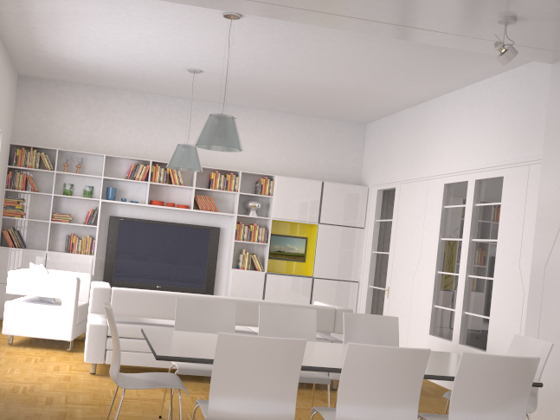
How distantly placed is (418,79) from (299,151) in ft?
11.0

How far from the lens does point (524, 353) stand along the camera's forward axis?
5.55m

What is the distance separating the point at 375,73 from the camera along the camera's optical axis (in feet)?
29.3

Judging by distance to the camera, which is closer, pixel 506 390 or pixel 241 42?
pixel 506 390

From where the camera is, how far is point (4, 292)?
10.6 metres

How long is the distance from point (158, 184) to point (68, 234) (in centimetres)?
150

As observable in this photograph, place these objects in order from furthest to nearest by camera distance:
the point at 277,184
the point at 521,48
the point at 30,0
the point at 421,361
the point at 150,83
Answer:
the point at 277,184 > the point at 150,83 > the point at 30,0 > the point at 521,48 > the point at 421,361

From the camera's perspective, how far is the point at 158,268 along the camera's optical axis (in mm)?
11316

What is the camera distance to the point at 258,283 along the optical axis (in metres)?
11.5

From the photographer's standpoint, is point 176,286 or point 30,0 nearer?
point 30,0

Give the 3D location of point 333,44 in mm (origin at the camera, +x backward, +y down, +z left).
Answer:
(-7901, -1674, -539)

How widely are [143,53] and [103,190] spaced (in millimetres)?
2891

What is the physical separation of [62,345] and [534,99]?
582cm

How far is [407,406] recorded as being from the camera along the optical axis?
4211 millimetres

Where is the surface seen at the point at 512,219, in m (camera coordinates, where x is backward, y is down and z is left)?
(-7.85, 0.10, -2.34)

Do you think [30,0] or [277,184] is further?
[277,184]

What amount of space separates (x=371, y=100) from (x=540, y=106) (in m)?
3.14

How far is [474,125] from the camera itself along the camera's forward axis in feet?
29.1

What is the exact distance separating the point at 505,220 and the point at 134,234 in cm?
553

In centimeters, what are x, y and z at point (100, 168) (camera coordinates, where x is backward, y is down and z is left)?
(-1122, -61, 264)

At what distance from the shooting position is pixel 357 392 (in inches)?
163

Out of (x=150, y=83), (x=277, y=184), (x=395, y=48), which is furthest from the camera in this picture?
(x=277, y=184)

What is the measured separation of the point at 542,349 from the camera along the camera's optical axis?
5383 millimetres
